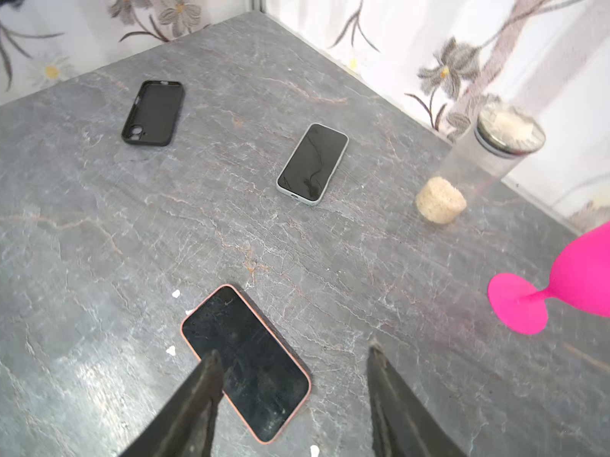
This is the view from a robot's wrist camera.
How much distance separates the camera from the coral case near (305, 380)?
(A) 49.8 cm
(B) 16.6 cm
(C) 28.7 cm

(C)

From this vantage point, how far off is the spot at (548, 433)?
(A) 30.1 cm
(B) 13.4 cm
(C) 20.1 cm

(A)

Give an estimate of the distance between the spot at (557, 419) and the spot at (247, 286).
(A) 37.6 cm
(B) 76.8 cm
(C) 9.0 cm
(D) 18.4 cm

(A)

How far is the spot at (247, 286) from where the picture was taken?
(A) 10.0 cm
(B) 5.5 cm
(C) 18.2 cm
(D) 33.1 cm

(D)

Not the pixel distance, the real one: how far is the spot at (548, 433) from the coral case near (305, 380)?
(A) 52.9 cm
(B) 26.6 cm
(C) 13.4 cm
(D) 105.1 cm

(B)

